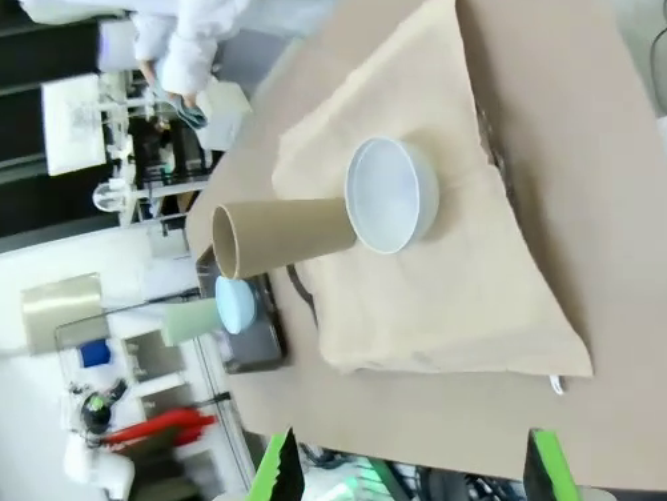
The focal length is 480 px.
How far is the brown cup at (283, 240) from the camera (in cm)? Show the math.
Physical span ≈ 7.3 cm
Edges: (278, 199), (287, 264)
Span in pixels = sqrt((287 - 278)^2 + (264 - 199)^2) = 66 px
Distance = focal length * physical span / span in pixels = 480 * 7.3 / 66 = 53.1 cm
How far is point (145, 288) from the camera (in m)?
3.971
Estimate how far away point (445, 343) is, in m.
0.480
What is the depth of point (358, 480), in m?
1.094
